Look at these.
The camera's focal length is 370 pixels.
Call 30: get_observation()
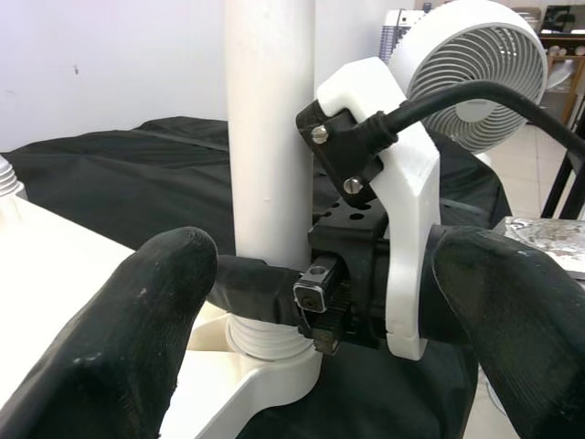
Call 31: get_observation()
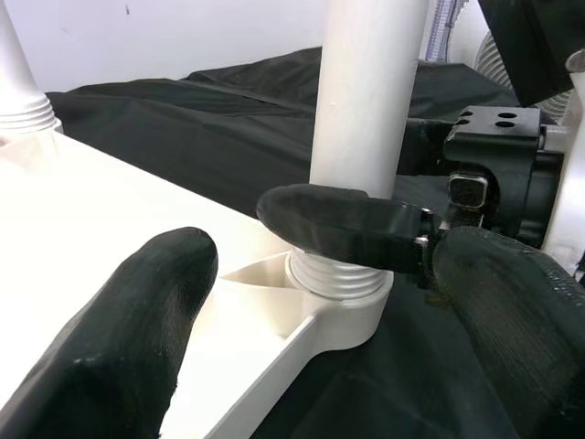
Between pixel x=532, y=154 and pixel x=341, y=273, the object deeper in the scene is pixel x=341, y=273.
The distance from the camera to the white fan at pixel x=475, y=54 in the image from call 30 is 21.5 in.
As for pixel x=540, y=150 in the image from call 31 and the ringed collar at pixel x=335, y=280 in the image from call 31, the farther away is the ringed collar at pixel x=335, y=280 in the image from call 31.
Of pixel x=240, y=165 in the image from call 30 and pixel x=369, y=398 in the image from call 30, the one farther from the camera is pixel x=369, y=398 in the image from call 30.
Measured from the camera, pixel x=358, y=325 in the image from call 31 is 7.5 in away.
